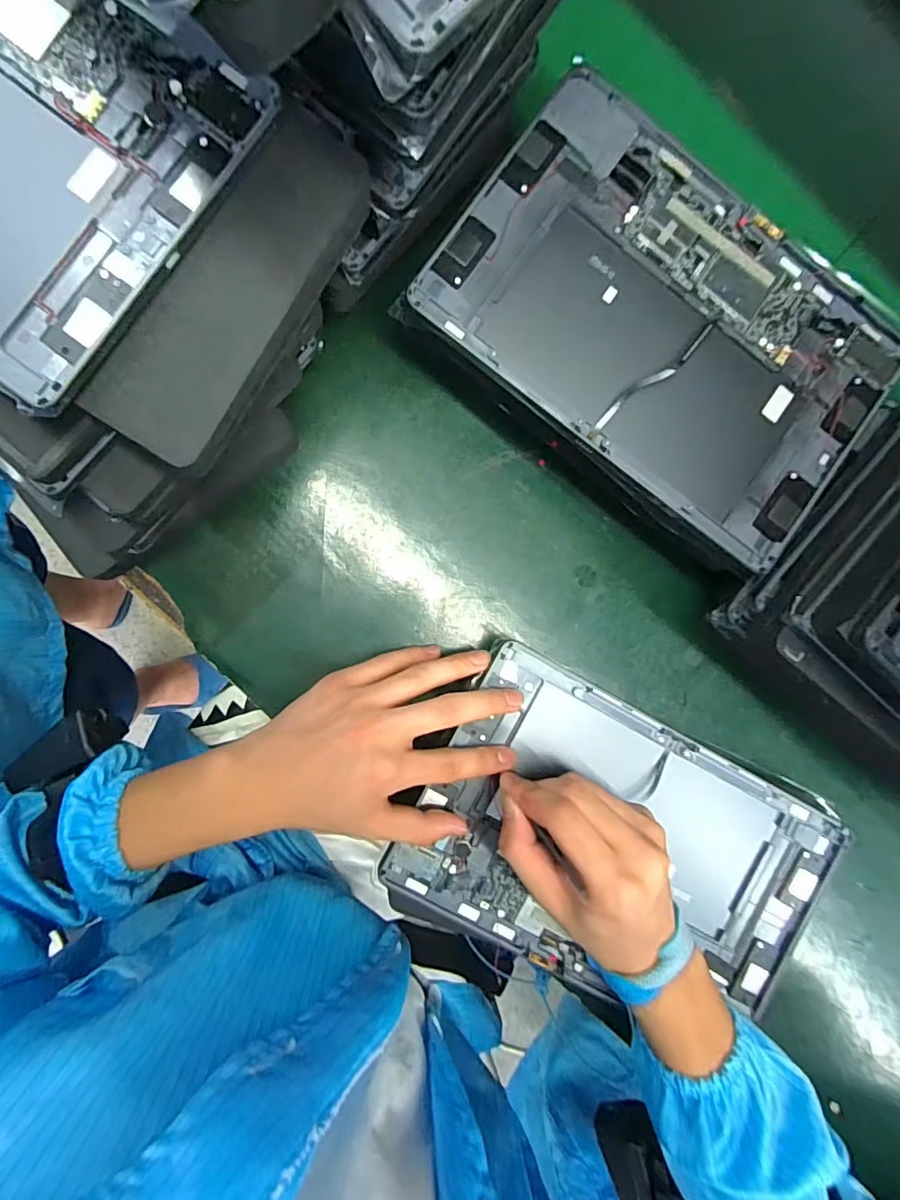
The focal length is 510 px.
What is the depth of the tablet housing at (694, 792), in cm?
31.7
